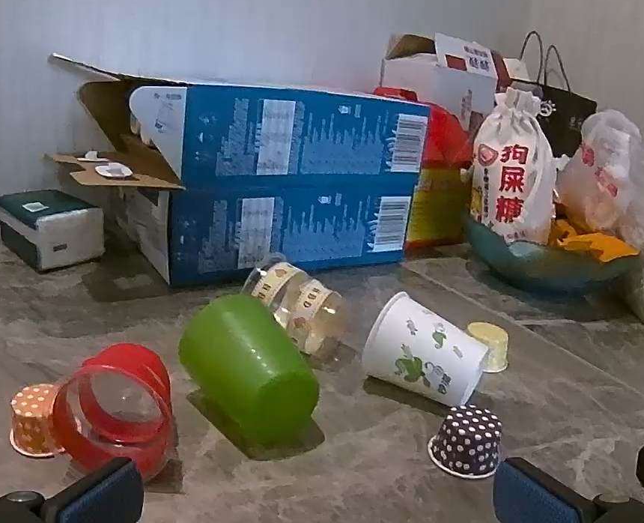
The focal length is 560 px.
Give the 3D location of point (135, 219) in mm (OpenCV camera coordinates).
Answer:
(-210, -51, 610)

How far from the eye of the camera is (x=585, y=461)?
0.345 m

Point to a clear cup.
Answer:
[298, 297]

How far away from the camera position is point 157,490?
283 mm

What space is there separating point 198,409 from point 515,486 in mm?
279

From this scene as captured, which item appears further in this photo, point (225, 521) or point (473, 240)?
point (473, 240)

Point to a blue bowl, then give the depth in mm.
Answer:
(550, 257), 585 mm

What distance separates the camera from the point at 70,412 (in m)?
0.291

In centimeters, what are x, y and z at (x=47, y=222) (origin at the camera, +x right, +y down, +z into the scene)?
(-29.0, -4.8, 54.4)

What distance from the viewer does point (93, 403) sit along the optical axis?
0.328 meters

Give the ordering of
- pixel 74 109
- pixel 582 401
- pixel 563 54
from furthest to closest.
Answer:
pixel 563 54 > pixel 74 109 > pixel 582 401

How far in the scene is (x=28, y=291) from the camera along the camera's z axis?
20.04 inches

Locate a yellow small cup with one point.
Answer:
(489,344)

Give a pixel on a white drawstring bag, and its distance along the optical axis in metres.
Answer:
[513,171], 0.612 metres

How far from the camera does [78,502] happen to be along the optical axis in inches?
3.74

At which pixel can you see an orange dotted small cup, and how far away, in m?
(32, 419), 0.288 m

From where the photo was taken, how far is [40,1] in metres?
0.577

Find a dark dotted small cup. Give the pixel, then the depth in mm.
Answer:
(466, 440), 320 mm

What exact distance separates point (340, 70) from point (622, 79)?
0.548 m

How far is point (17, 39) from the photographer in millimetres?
577

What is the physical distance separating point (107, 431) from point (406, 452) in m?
0.191

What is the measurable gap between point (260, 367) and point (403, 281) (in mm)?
345

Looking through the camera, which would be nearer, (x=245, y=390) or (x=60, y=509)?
(x=60, y=509)
